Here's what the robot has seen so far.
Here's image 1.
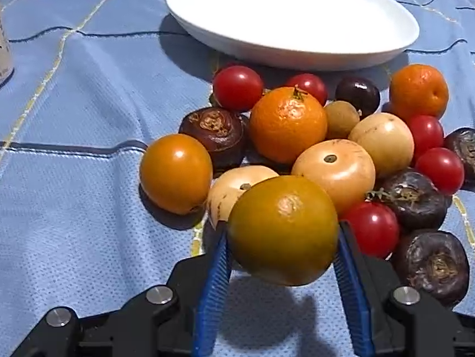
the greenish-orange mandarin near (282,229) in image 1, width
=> 0.033 m
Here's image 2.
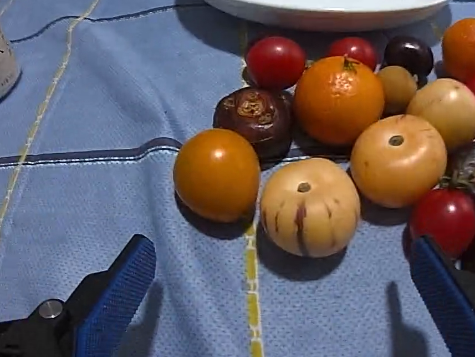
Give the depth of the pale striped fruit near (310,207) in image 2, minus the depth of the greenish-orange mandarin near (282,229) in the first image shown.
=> 0.026 m
